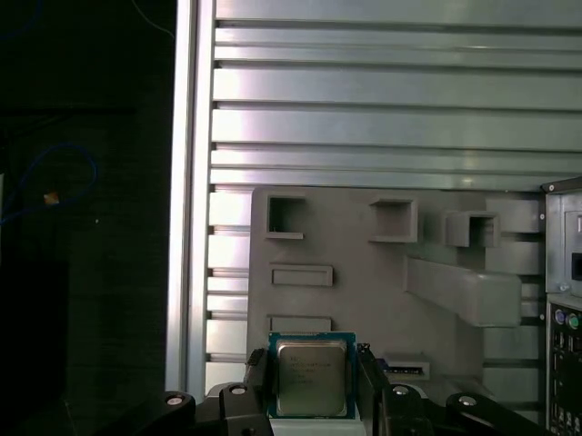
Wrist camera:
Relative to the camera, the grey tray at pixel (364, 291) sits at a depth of 13.0in.
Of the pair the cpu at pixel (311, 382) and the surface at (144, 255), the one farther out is the surface at (144, 255).
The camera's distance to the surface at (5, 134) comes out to 43.6in.
